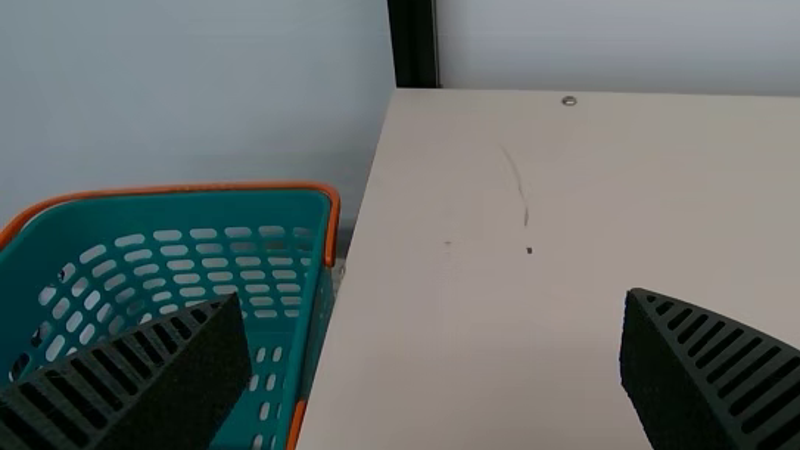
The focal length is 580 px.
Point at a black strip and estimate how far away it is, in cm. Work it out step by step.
Position in the image: (407, 16)
Edge pixels: (390, 22), (433, 20)
Size in pixels = √((433 - 390)² + (22 - 20)²) = 43 px
Physical size ≈ 3.8 cm
Depth = focal length · physical size / size in pixels = 580 · 3.8 / 43 = 51.3 cm
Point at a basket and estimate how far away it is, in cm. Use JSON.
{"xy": [93, 263], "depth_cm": 53.4}
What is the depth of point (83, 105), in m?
0.628
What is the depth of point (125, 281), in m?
0.569
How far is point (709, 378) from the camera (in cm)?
9.5
